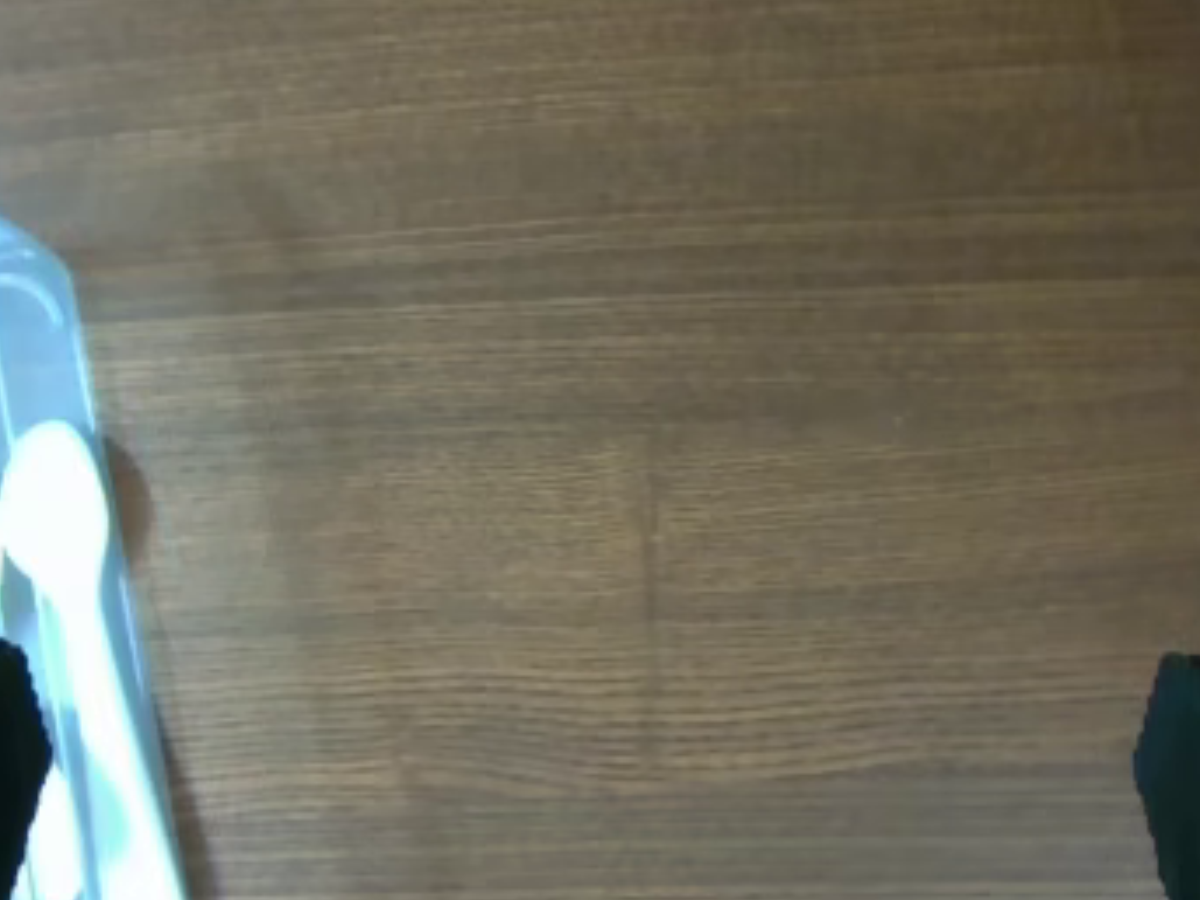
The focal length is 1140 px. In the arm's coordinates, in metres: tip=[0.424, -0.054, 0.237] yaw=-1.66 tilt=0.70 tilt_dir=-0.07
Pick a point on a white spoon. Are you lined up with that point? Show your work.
White spoon: at (50, 488)
Going straight down, the gripper lands at: (607, 634)
Offset right in the image ≈ -0.170 m
Offset up in the image ≈ 0.042 m
Image right, in the arm's axes = (cos(yaw), sin(yaw)) = (cos(-1.66), sin(-1.66)) = (-0.089, -0.996)
Image up, in the arm's axes = (-sin(yaw), cos(yaw)) = (0.996, -0.089)
Move = offset right * image right + offset up * image up = -0.170 * (-0.089, -0.996) + 0.042 * (0.996, -0.089) = (0.057, 0.166) m
Goal = tip + move = (0.424, -0.054) + (0.057, 0.166) = (0.481, 0.112) m
Distance to move = sqrt(0.057^2 + 0.166^2) = 0.176 m
Lined up (within 0.02 m)? 0.176 >= 0.02, so no
